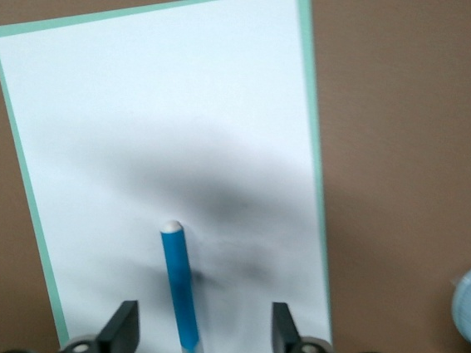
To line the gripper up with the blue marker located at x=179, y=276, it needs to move 25 millimetres to the left.
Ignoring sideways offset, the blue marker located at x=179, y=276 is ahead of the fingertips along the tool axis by 75 millimetres.
